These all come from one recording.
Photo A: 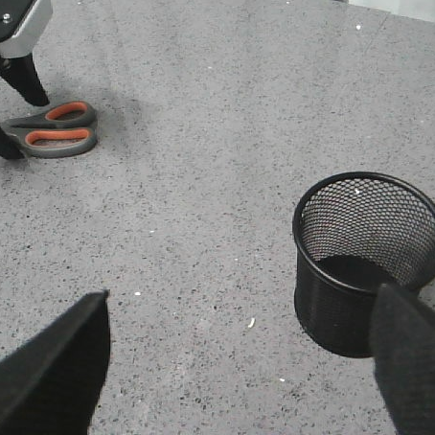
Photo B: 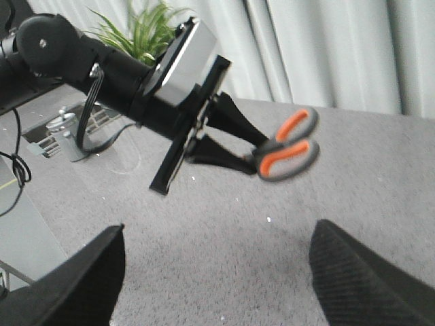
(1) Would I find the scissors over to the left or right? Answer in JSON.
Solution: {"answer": "right"}
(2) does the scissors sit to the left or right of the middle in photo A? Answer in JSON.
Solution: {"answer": "left"}
